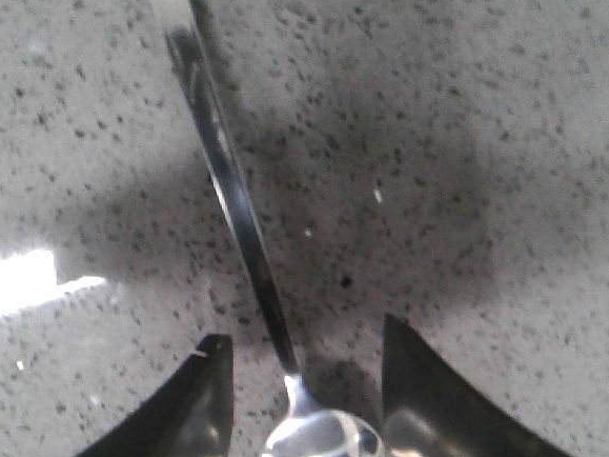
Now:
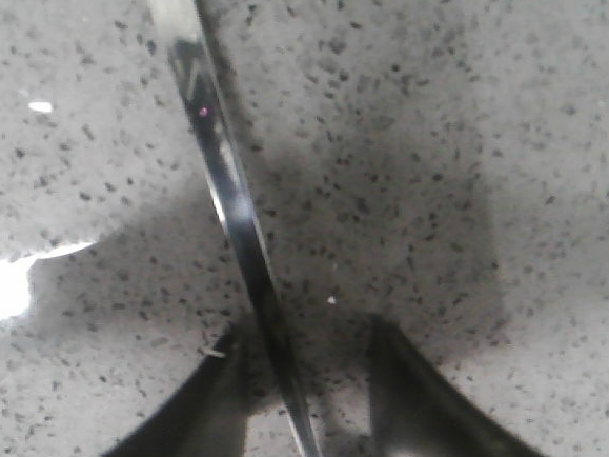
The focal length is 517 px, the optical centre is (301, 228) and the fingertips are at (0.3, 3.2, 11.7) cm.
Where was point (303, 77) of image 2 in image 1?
[274, 19]
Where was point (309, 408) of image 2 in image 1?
[291, 335]
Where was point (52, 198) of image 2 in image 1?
[49, 135]
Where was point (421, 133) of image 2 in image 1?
[383, 72]
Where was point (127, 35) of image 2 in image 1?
out of view
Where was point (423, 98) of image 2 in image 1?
[384, 39]
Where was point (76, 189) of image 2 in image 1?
[71, 126]
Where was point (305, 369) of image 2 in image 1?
[286, 299]
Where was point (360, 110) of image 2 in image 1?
[327, 50]
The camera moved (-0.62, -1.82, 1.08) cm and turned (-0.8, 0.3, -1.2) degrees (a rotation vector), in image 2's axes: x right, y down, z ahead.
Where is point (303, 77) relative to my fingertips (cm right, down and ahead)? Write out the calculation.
Same point in image 1: (274, 19)
Lens distortion: small
Corrected for the turn = (274, 19) rotated by (0.8, -0.3, 1.2) degrees = (276, 10)
Disparity in y = 10 - 77 = -67 px
Pixels from centre = 10 - 228 = -218 px
Depth = (focal length × move down - pixels from centre × move ahead) / disparity = (517 × (-1.82) - (-218) × 1.08) / (-67) = (-940.94 - (-235.44)) / (-67) = -705.5 / (-67) = 10.5 cm
Right of the camera = (x - centre x) × depth / focal length = (303 - 301) × 10.5 / 517 = 0.0 cm
Down from the camera = (y - centre y) × depth / focal length = (77 - 228) × 10.5 / 517 = -3.1 cm
From the fingertips = (right, down, depth) - fingertips = (0.0, -3.1, 10.5) - (0.3, 3.2, 11.7) = (-0.3, -6.3, -1.2) cm
Between the fingers? no
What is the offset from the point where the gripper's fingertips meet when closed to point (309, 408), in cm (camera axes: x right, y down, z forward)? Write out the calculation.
Same point in image 1: (291, 335)
Lens distortion: small
Corrected for the turn = (291, 335) rotated by (0.8, -0.3, 1.2) degrees = (286, 327)
Disparity in y = 327 - 408 = -81 px
Pixels from centre = 327 - 228 = 99 px
Depth = (focal length × move down - pixels from centre × move ahead) / disparity = (517 × (-1.82) - 99 × 1.08) / (-81) = (-940.94 - 106.92) / (-81) = -1047.86 / (-81) = 12.9 cm
Right of the camera = (x - centre x) × depth / focal length = (309 - 301) × 12.9 / 517 = 0.2 cm
Down from the camera = (y - centre y) × depth / focal length = (408 - 228) × 12.9 / 517 = 4.5 cm
From the fingertips = (right, down, depth) - fingertips = (0.2, 4.5, 12.9) - (0.3, 3.2, 11.7) = (-0.1, 1.3, 1.2) cm
Between the fingers? maybe
